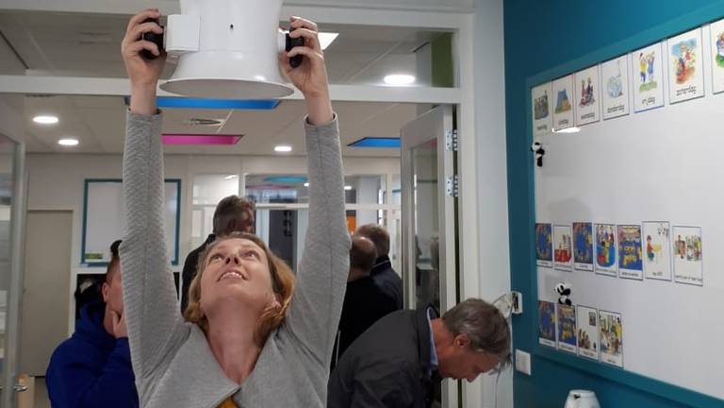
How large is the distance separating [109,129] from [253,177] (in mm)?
3014

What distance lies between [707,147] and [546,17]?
0.99m

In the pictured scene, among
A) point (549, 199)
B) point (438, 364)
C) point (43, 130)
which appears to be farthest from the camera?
point (43, 130)

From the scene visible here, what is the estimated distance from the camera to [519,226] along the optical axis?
268cm

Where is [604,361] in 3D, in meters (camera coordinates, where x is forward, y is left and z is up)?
(2.11, -0.76, -0.49)

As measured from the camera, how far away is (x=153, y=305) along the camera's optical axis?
111cm

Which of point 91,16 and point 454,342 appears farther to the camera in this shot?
point 91,16

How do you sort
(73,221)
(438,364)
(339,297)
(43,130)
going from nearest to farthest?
1. (339,297)
2. (438,364)
3. (43,130)
4. (73,221)

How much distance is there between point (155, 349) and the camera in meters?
1.13

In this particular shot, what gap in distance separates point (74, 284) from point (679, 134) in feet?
26.7

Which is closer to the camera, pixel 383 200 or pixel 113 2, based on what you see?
pixel 113 2

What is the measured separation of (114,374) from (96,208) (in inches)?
304

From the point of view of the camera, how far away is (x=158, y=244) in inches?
43.2

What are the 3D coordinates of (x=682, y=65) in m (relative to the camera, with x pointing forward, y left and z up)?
(1.77, -0.85, 0.36)

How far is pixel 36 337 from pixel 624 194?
330 inches

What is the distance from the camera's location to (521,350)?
8.62ft

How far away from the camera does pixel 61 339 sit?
342 inches

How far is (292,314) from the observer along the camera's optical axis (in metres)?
1.19

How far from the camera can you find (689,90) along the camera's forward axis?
1.75m

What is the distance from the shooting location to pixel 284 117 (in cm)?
621

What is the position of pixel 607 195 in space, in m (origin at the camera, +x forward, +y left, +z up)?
(2.10, -0.77, 0.03)

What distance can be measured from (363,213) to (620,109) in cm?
776

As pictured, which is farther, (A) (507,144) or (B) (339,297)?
(A) (507,144)
